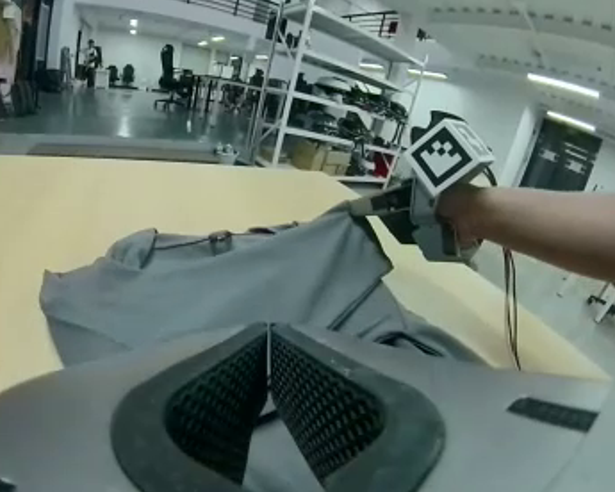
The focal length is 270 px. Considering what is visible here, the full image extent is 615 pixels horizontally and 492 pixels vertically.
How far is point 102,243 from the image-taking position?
30.9 cm

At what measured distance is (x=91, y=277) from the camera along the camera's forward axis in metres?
0.234

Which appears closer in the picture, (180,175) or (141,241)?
(141,241)

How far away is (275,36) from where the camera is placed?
2.269 metres

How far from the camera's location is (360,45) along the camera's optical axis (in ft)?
9.078

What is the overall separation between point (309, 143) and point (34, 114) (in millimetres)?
3442

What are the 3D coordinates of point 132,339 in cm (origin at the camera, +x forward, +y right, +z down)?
(20.8, -15.0, 8.9)

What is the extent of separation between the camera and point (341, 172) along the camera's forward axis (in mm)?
3148

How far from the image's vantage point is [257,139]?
9.060ft

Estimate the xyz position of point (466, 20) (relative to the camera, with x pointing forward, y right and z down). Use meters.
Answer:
(2.773, 2.391, -3.007)

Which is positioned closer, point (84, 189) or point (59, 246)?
point (59, 246)

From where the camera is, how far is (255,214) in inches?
20.44

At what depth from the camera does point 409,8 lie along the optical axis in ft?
9.406

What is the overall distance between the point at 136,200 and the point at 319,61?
2.609 meters

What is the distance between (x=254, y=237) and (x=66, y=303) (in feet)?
0.833

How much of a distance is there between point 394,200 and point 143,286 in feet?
1.038

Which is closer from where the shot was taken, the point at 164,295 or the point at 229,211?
the point at 164,295
